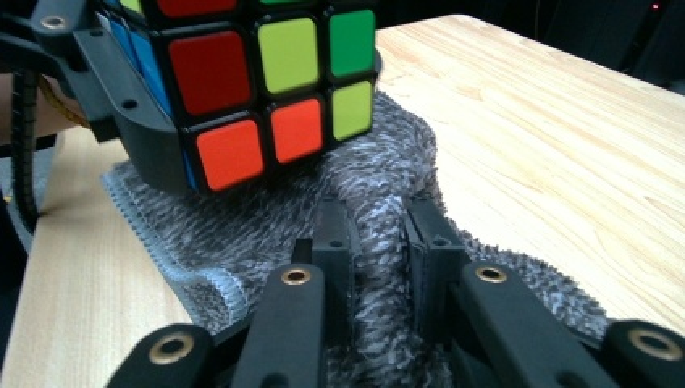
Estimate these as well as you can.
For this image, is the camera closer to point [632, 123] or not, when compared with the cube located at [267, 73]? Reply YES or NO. NO
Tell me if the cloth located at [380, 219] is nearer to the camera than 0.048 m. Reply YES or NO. NO
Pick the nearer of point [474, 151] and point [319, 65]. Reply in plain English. Point [319, 65] is in front.
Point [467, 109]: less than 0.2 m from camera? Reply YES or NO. NO
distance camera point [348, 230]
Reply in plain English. Somewhere near 0.083 m.
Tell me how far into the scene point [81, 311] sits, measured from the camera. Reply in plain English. It's roughly 0.209 m from the lens.
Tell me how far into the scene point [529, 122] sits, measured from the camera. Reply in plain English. Roughly 0.340 m from the viewpoint.
